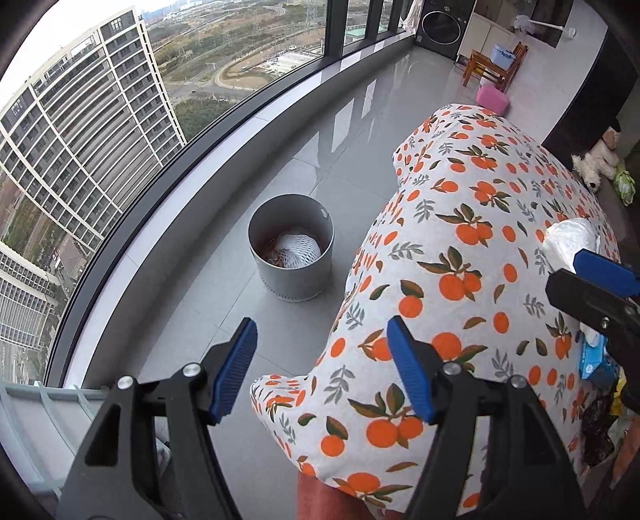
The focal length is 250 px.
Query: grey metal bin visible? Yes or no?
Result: yes
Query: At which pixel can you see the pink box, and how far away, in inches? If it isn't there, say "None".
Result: (492, 98), 55.7 inches
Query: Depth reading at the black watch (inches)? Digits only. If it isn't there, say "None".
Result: None
